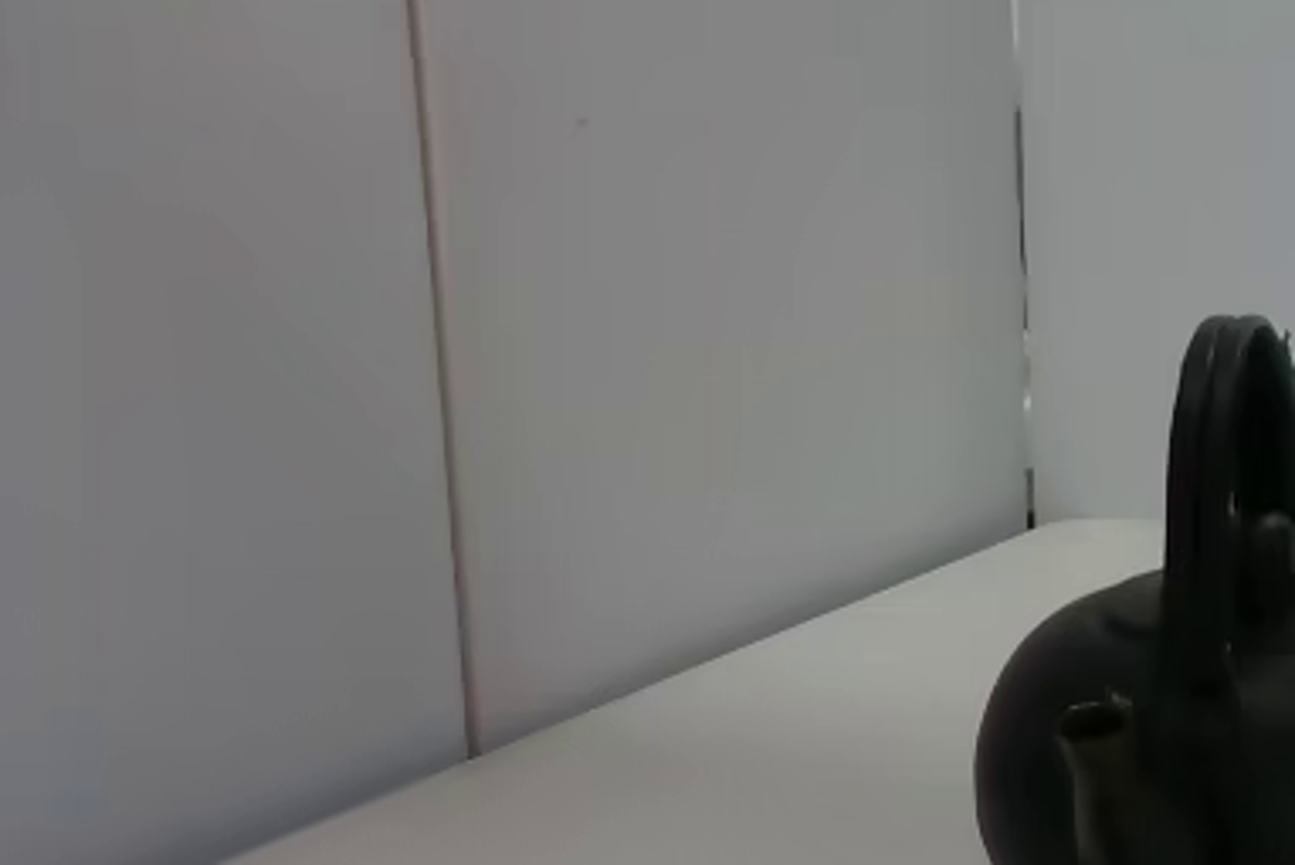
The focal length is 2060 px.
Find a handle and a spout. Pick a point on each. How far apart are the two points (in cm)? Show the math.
Handle: at (1242, 473), depth ≈ 47.5 cm
Spout: at (1150, 859), depth ≈ 41.9 cm
Offset across the image ≈ 8.3 cm
Depth offset = 47.5 − 41.9 = 5.6 cm
Total distance = √(offset across the image² + depth offset²) = √(8.3² + 5.6²) = 10.0 cm
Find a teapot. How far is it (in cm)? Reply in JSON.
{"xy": [1262, 778], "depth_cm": 43.9}
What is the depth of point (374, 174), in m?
0.64
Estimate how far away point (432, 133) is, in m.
0.66
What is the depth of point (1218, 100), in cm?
92.9
